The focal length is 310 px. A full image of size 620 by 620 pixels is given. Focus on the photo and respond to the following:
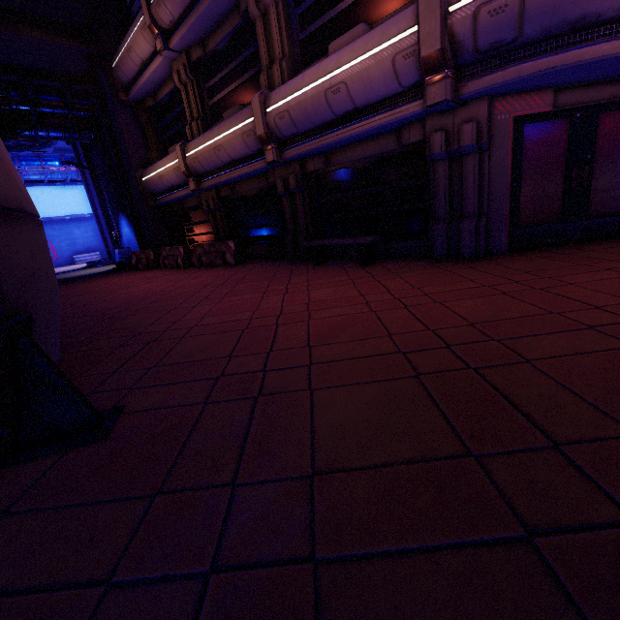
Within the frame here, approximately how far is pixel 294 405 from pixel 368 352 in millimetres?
1030

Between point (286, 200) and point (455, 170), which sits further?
point (286, 200)

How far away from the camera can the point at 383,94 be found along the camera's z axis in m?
6.34

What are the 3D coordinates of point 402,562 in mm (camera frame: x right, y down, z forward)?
(370, 1008, 1238)

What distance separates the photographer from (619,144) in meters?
6.08

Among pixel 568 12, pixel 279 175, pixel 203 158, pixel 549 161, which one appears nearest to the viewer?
pixel 568 12

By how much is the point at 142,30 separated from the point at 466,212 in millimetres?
13282

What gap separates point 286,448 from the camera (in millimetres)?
1947

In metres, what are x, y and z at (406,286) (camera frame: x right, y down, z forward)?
(1.62, -0.40, 5.21)

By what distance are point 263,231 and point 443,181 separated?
7.10 metres

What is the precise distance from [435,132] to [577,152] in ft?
9.05

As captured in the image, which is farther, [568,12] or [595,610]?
[568,12]

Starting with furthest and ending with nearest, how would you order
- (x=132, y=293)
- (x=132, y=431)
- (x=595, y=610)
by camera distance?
(x=132, y=293) > (x=132, y=431) > (x=595, y=610)

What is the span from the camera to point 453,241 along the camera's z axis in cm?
675

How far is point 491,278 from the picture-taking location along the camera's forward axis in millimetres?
4934

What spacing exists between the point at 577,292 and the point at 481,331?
1762 millimetres

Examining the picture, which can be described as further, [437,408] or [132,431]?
[132,431]

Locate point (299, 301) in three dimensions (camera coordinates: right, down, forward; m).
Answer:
(-0.17, -0.14, 5.23)

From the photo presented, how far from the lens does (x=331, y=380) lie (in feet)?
8.70

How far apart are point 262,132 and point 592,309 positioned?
8344mm

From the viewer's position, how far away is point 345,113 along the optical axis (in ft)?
23.4

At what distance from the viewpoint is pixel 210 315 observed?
521 centimetres

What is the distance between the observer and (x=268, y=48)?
8797 mm
